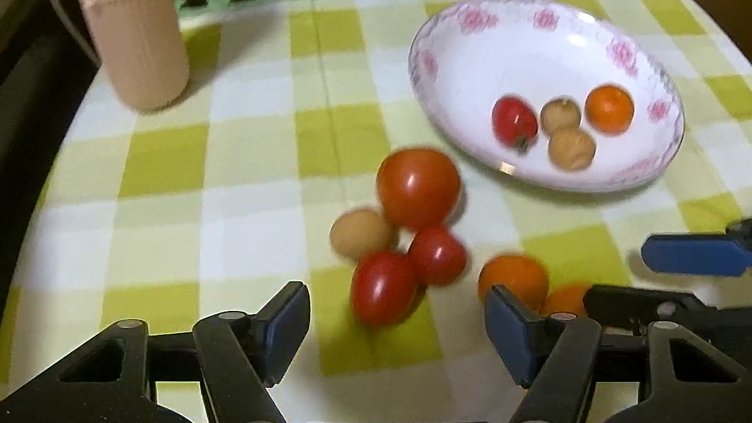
1. A puck slides from the green-and-white checked cloth seen at <162, 162> horizontally toward the right border of the image. Will it go over the image's central vertical line?
yes
2. If I push the green-and-white checked cloth seen at <162, 162> from its right side, will it move toward the centre or away from the centre of the photo?
away from the centre
